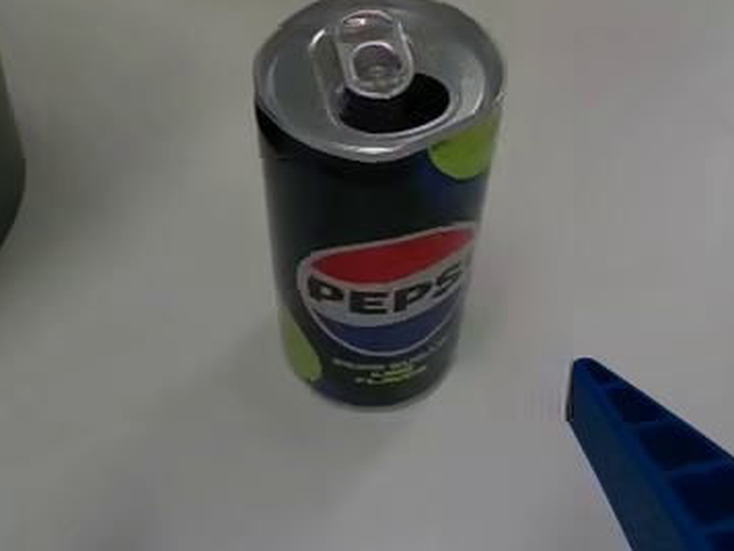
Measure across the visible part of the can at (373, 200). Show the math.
Actual size: about 4.8 cm
Edges: (268, 200), (484, 200)
Size in pixels = 484 - 268 = 216 px
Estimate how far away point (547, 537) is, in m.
0.202
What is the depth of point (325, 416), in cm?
22.9
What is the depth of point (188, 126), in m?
0.315
